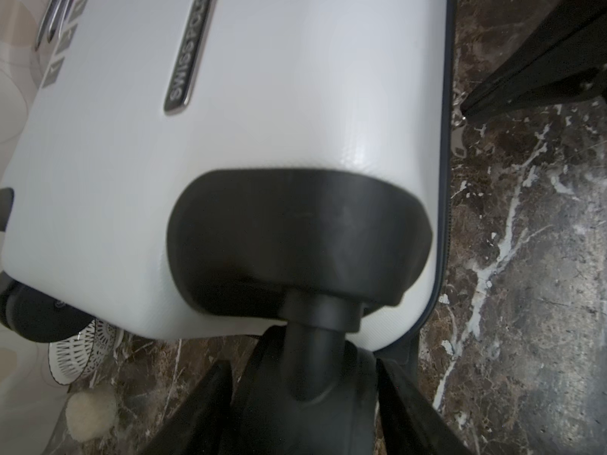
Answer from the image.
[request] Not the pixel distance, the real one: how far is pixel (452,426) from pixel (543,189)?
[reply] approx 21.2 cm
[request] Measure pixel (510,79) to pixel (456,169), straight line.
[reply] Roughly 11.5 cm.
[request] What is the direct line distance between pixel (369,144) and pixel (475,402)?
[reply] Estimated: 25.1 cm.
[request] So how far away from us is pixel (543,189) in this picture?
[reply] 22.8 cm from the camera.
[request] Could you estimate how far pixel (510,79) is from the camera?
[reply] Around 15.5 cm.
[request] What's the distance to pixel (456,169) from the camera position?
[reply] That's 26.2 cm.
